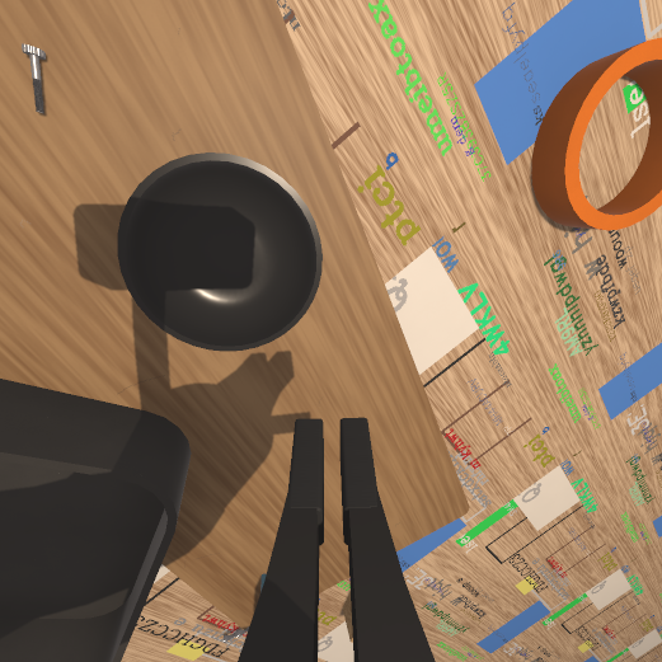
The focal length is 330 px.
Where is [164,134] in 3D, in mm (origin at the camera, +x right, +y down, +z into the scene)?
(-78, -92, 157)

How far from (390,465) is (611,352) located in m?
0.210

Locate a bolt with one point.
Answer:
[36, 74]

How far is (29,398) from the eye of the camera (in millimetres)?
176

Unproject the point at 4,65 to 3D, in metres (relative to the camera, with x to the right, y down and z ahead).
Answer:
(-0.133, -0.108, 0.136)

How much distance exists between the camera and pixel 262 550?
0.274m

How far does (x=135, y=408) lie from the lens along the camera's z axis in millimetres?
203

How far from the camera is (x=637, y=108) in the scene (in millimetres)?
209

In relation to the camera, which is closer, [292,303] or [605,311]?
[292,303]

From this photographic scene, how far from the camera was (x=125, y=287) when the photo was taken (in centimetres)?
17.7

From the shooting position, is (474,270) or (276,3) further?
(474,270)

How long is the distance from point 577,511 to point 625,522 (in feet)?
0.311

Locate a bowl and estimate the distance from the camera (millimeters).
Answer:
(220,252), 178 millimeters

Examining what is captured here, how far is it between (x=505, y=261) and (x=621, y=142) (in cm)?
9.9

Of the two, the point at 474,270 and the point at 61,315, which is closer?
the point at 61,315

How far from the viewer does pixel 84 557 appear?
23.1 cm

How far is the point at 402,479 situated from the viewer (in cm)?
28.0

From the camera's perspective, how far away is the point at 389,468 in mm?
272
